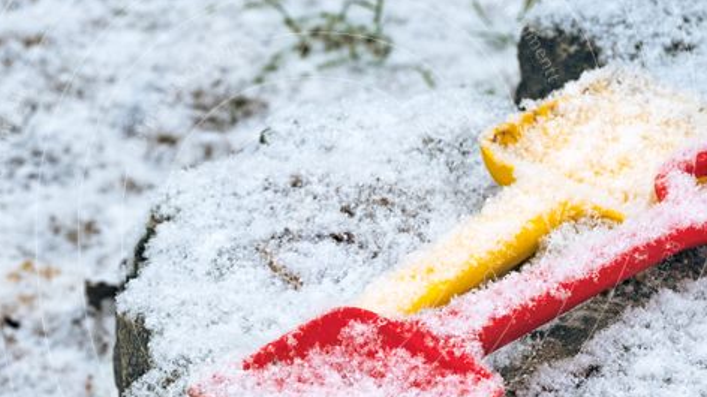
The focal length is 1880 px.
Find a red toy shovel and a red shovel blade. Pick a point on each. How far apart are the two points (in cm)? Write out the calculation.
Red toy shovel: pixel (441, 354), depth ≈ 78.7 cm
Red shovel blade: pixel (357, 391), depth ≈ 78.5 cm
Difference across the image ≈ 3.8 cm
Depth difference = 78.7 - 78.5 = 0.2 cm
Distance = sqrt(difference across the image^2 + depth difference^2) = sqrt(3.8^2 + 0.2^2) = 3.8 cm
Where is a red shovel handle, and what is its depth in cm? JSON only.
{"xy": [652, 243], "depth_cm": 84.0}
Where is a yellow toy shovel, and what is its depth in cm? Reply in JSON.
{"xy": [481, 247], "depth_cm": 85.3}
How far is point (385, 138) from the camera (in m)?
0.995
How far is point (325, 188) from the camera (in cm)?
95.8
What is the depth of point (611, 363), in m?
0.832
